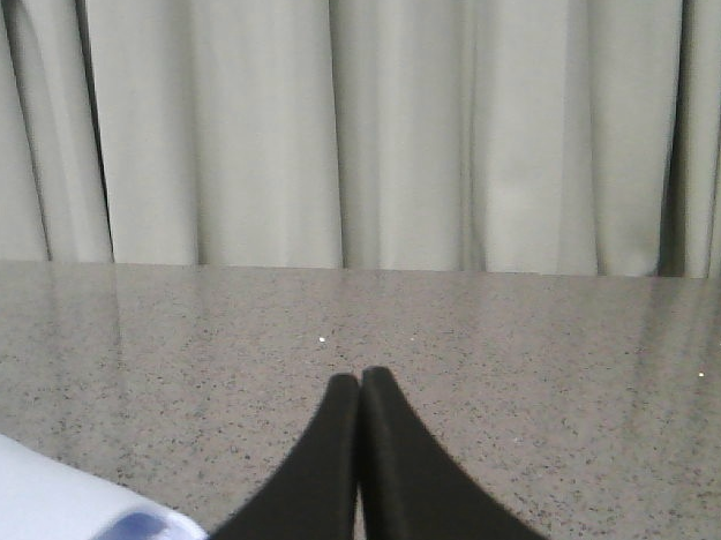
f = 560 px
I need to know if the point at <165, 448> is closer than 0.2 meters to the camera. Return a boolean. False
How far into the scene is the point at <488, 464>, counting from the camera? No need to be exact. 30 centimeters.
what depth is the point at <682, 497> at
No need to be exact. 28 centimeters.
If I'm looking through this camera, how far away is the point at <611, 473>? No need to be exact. 29 centimeters.
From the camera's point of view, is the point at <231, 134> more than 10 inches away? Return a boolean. True
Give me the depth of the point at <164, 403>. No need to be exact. 36 centimeters.
